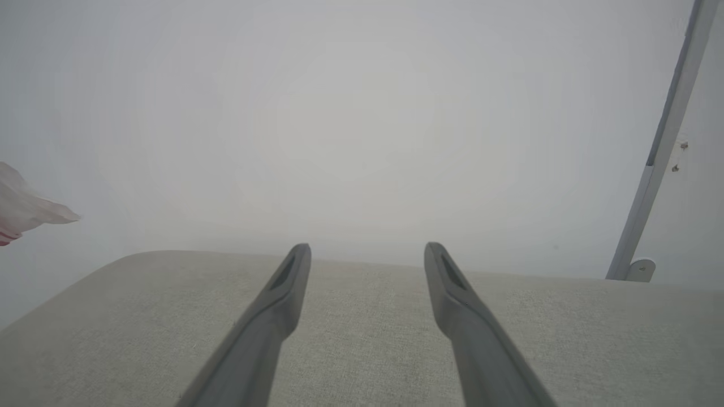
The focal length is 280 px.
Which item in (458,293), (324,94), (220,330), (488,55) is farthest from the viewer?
(324,94)

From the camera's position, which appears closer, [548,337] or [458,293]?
[458,293]

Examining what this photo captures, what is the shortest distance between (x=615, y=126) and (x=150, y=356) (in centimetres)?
68.6

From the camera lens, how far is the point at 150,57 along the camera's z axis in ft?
1.758

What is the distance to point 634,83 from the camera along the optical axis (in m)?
0.376

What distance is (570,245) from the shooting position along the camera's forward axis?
48.4 cm

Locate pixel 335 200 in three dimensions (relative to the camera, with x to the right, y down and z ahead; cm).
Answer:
(-5.3, -0.2, 56.5)

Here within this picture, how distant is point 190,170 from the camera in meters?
0.624

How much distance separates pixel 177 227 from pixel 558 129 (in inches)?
33.00

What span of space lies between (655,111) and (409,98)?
0.352m

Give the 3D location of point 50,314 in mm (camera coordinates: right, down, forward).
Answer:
(-499, 179, 419)

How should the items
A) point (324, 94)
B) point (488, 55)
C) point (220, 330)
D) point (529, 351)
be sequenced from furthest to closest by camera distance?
point (324, 94), point (488, 55), point (220, 330), point (529, 351)

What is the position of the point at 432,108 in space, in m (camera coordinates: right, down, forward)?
(0.114, -0.151, 0.453)

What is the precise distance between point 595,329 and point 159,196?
0.852 meters

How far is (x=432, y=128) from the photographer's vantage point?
0.465 m

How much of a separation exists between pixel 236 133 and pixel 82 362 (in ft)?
1.369

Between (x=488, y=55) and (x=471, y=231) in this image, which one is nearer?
(x=488, y=55)

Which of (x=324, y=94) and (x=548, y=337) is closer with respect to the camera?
(x=548, y=337)

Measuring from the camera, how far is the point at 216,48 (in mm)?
498

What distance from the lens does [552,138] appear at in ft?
1.403

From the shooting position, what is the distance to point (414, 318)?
12.36 inches

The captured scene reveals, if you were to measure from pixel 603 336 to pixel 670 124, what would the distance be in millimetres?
383

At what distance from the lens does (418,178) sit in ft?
1.657
